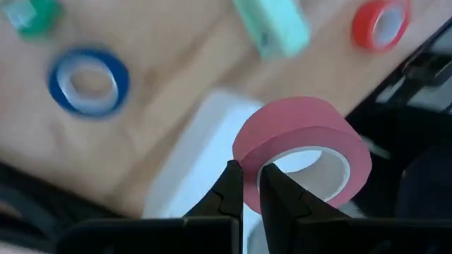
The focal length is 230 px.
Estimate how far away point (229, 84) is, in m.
0.258
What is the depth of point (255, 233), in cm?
30.7
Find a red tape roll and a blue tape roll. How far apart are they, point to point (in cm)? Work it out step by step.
Red tape roll: pixel (382, 17), depth ≈ 26.4 cm
Blue tape roll: pixel (93, 108), depth ≈ 22.4 cm
Offset in the image plane ≈ 33.1 cm
Depth offset = 26.4 − 22.4 = 4.0 cm
Total distance = √(offset in the image plane² + depth offset²) = √(33.1² + 4.0²) = 33.3 cm
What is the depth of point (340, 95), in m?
0.317
